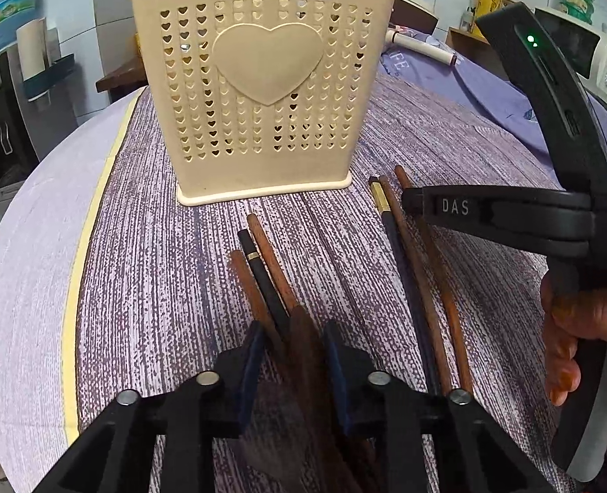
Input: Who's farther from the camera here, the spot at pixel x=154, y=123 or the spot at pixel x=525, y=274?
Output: I think the spot at pixel x=154, y=123.
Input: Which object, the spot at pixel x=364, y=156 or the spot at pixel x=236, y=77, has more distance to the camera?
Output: The spot at pixel x=364, y=156 is further away.
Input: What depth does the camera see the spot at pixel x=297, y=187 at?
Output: The camera is 0.195 meters from the spot at pixel x=297, y=187.
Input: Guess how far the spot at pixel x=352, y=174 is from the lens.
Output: Around 0.219 meters.
